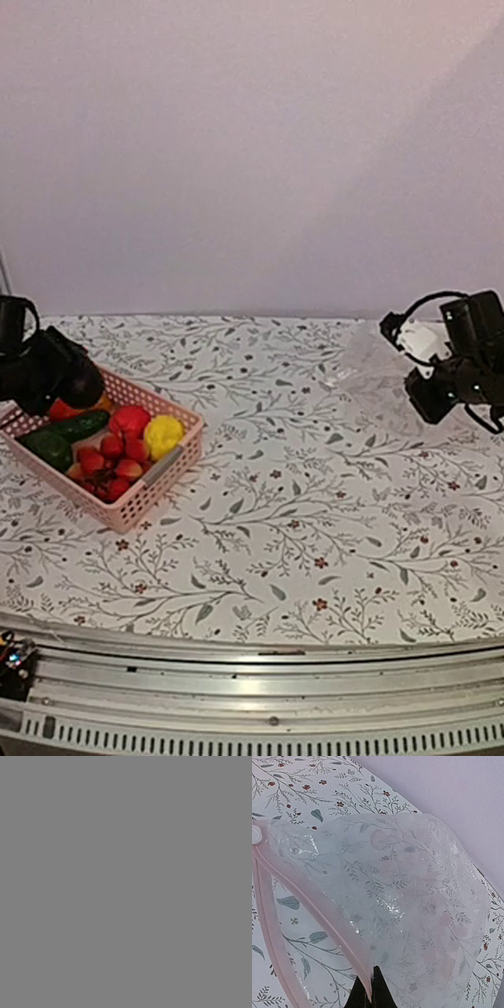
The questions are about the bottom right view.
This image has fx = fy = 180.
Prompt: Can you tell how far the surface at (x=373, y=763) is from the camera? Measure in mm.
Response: Roughly 392 millimetres.

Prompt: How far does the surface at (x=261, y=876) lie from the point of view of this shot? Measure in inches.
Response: Roughly 8.3 inches.

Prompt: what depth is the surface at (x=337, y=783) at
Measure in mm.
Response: Roughly 336 millimetres.

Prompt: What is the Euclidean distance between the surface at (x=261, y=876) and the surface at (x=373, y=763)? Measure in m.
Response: Roughly 0.381 metres.

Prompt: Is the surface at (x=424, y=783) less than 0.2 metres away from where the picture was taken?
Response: Nope.

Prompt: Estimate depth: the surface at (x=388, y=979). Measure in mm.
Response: Roughly 230 millimetres.

